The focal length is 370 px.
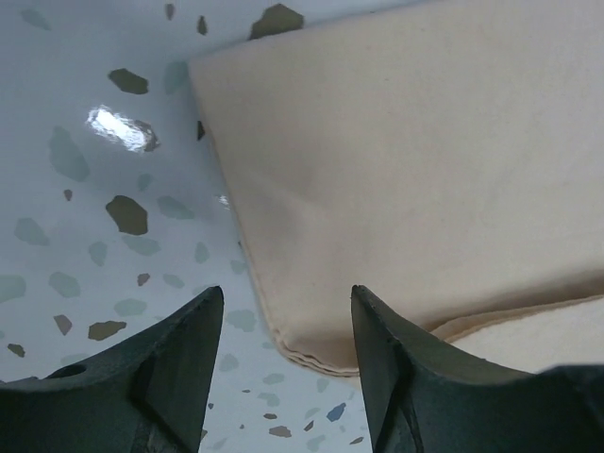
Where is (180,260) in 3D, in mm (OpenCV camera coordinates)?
(-63, 15, 181)

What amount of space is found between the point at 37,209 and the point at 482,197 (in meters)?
0.216

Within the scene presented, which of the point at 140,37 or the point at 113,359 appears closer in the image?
the point at 113,359

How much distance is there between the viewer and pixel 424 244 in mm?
209

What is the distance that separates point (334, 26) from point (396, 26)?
1.04 inches

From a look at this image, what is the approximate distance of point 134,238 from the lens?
170 mm

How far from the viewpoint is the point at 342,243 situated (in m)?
0.196

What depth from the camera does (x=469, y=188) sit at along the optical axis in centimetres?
19.6

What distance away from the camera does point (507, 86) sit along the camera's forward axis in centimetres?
17.2

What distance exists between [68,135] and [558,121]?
228mm

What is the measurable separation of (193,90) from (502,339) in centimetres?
23.3

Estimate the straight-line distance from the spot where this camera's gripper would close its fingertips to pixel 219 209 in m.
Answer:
0.053

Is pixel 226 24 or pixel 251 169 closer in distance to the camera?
pixel 226 24

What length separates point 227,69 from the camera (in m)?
0.144

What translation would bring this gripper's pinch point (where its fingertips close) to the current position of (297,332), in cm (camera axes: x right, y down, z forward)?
(0.2, 3.8, 7.3)

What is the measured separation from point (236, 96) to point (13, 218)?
0.107 meters

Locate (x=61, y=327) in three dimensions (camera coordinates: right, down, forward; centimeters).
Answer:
(-12.6, 5.0, 18.6)

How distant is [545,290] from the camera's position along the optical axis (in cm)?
25.5

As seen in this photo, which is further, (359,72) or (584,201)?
(584,201)

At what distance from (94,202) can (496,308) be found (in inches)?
9.87

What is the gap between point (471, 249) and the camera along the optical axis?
0.219m

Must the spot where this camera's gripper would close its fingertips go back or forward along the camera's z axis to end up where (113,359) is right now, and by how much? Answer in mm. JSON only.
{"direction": "back", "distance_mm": 70}

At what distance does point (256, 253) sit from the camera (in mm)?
188

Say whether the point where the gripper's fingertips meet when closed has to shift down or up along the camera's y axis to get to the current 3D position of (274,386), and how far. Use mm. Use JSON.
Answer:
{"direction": "down", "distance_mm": 80}

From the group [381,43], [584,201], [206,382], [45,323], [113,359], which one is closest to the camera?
[113,359]

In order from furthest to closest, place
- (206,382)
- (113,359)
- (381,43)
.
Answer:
(381,43)
(206,382)
(113,359)

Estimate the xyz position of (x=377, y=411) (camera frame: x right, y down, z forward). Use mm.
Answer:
(19, 50, 101)
